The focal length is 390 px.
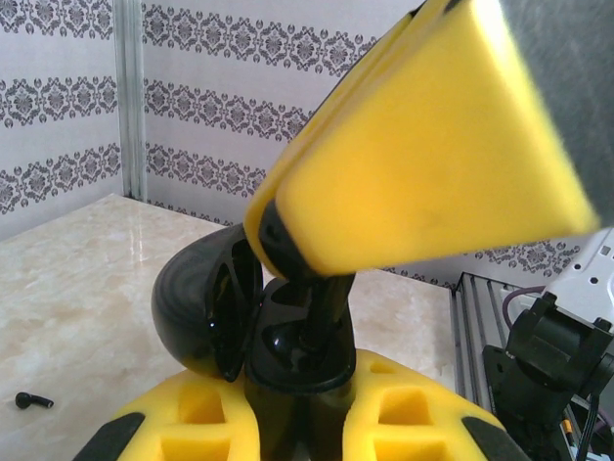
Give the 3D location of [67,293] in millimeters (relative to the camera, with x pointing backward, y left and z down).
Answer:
(-512, 325, 85)

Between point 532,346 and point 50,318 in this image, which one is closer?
point 532,346

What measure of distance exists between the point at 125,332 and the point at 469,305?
52.2 cm

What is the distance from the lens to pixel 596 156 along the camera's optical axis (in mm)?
48

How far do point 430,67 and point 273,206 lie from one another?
0.028 meters

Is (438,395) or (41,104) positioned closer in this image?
(438,395)

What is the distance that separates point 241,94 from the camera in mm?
731

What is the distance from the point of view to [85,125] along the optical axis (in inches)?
28.21

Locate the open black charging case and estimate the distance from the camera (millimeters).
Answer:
(192, 308), 64 millimeters

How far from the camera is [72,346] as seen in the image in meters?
0.432

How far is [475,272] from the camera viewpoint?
2.392ft

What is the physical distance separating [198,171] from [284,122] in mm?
225

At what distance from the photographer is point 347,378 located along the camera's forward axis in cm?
7.0

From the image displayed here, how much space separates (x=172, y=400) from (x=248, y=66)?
72.4cm

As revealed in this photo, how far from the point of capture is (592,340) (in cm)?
35.6

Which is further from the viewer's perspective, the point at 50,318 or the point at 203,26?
the point at 203,26

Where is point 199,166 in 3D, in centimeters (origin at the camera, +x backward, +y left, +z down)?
(-81.7, 22.9, -13.6)

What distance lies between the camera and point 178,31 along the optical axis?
28.29 inches
